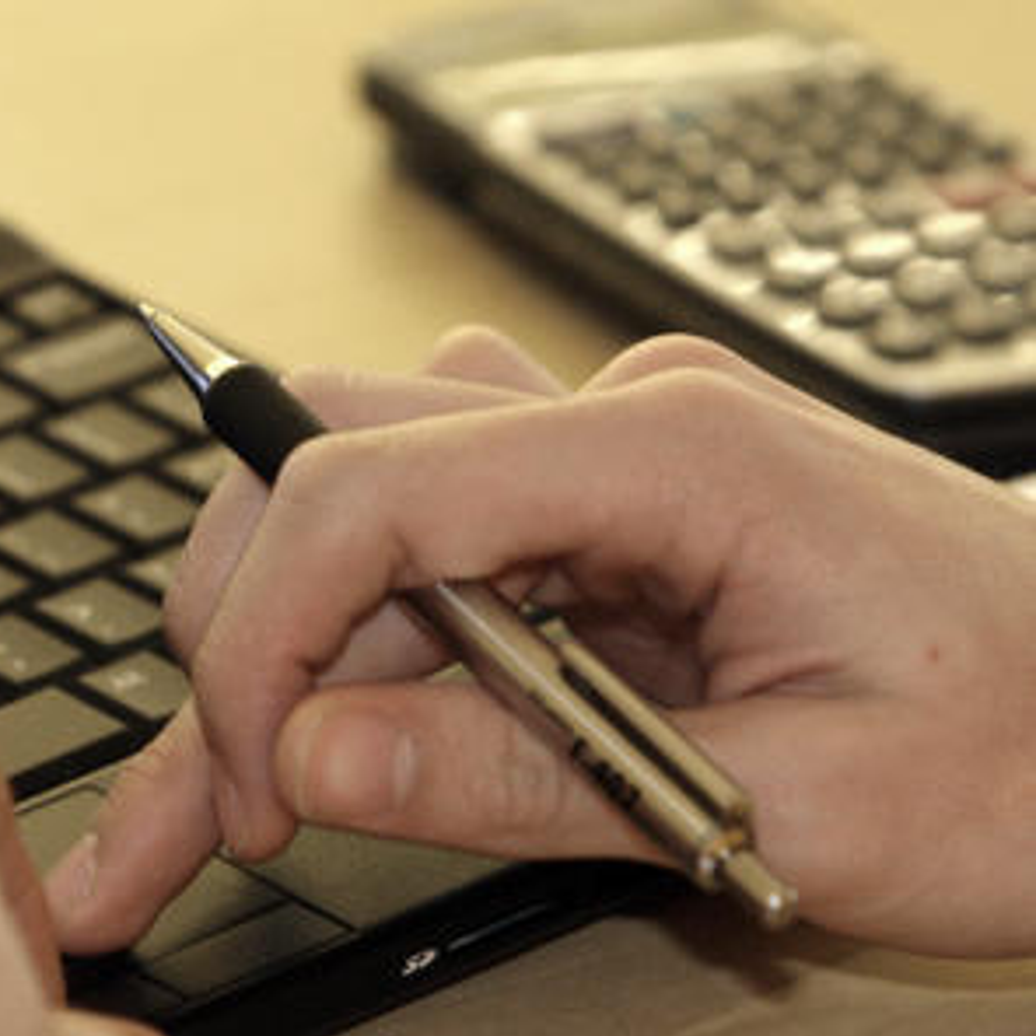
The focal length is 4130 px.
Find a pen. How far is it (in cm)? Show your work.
Pixel: (519, 656)
Opposite edges: (141, 306), (792, 908)
Size in pixels = √((792 − 141)² + (908 − 306)²) = 887 px
True size ≈ 12.3 cm
Depth = focal length × true size ÷ size in pixels = 4130 × 12.3 ÷ 887 = 57.3 cm
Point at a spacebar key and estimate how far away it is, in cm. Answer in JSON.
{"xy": [47, 736], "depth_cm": 64.1}
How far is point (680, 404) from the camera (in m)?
0.596
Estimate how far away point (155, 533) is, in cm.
69.6
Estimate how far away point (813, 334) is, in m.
0.757
